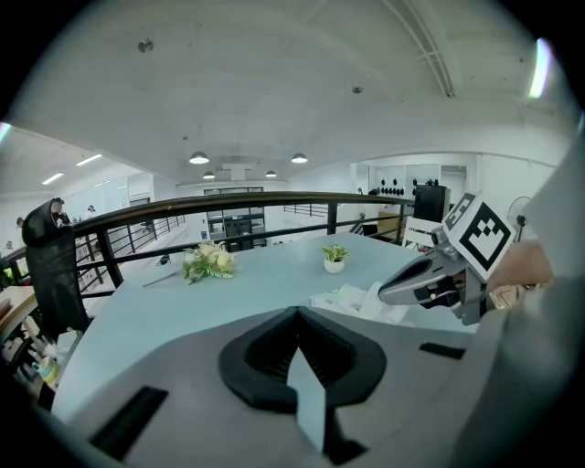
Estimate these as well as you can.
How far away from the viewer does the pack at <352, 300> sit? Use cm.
24.0 cm

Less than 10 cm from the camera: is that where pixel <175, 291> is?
no

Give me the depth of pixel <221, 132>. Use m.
3.453 m

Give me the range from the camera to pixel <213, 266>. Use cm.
37.4 cm

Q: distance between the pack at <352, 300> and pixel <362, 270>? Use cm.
20.5 cm

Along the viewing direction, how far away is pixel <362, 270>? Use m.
0.414 m

